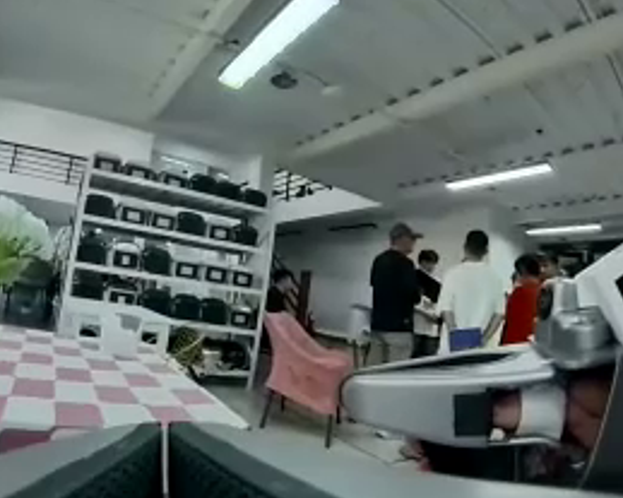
1. Relative to the camera, is the spot at pixel (390, 111) farther off than the spot at pixel (422, 393)?
yes
2. the depth at the spot at pixel (410, 313)?
about 317 cm
3. Is the spot at pixel (116, 205) nearer the camera than the spot at pixel (184, 227), or is it the reverse?
the spot at pixel (116, 205)
4. Depth comparison between the spot at pixel (140, 186) and the spot at pixel (265, 186): which is farther?
the spot at pixel (265, 186)
